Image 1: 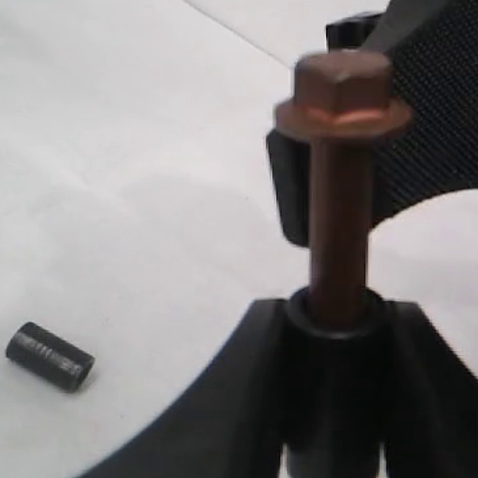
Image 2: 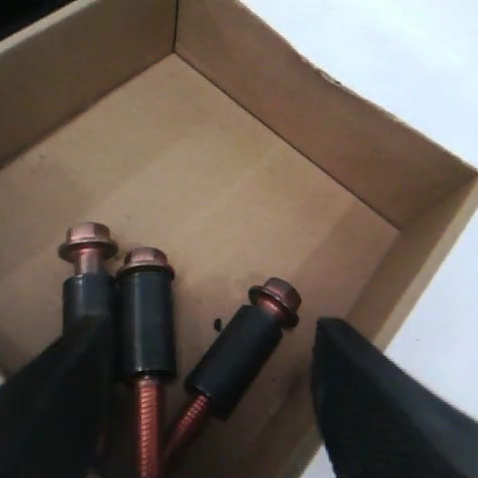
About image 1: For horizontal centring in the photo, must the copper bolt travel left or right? left
